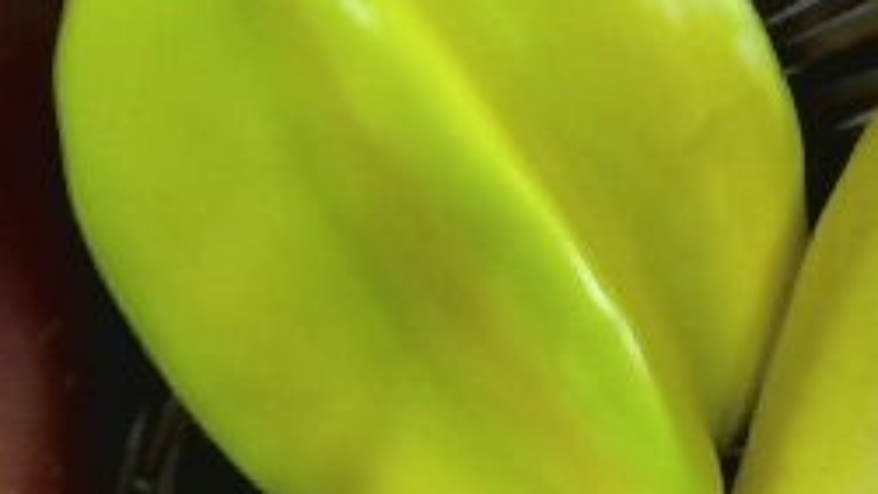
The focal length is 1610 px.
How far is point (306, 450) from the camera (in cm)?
16.8
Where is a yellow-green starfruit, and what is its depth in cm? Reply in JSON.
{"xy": [428, 117], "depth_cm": 13.7}
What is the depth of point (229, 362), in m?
0.16
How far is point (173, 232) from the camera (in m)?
0.15
